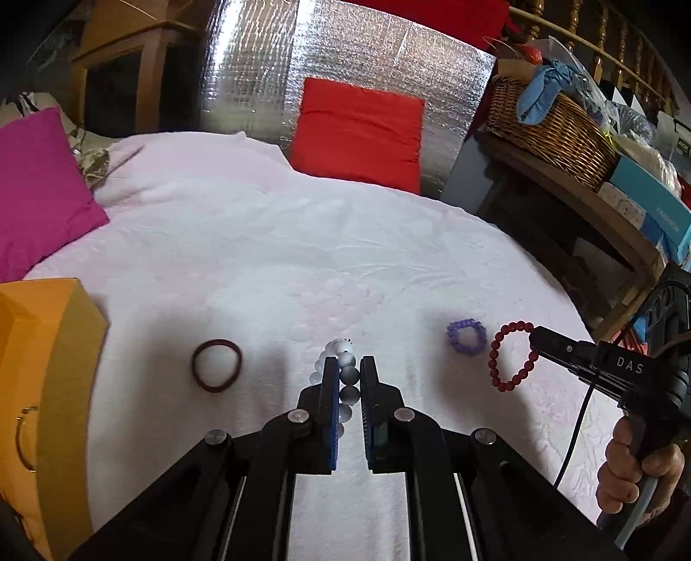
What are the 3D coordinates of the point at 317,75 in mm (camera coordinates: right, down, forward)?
(-90, -722, 640)

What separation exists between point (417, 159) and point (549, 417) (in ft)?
2.508

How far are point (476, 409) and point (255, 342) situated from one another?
0.216 metres

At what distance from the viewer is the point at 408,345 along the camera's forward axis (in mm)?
255

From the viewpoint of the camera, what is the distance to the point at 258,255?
0.998 feet

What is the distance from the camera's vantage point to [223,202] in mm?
401

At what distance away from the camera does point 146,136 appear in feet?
1.365

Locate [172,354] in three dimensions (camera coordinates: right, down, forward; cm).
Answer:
(-15.0, 5.0, 19.0)

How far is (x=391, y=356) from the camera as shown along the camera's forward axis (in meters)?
0.242

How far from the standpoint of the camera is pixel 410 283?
32.8cm

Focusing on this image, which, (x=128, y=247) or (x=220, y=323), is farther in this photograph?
(x=128, y=247)

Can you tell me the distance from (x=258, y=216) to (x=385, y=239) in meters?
0.201

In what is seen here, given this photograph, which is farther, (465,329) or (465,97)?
(465,97)

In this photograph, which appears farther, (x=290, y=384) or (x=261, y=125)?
(x=261, y=125)

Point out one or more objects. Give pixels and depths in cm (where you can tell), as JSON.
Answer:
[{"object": "wicker basket", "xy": [553, 125]}, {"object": "magenta cushion", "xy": [39, 190]}, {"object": "red cushion", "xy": [359, 130], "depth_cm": 66.4}, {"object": "red bracelet", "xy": [512, 358]}, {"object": "white bead bracelet", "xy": [348, 373]}, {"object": "silver foil panel", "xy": [268, 65]}]

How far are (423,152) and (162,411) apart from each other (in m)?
1.023

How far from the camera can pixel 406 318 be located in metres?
0.282

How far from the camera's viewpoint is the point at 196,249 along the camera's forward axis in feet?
0.956
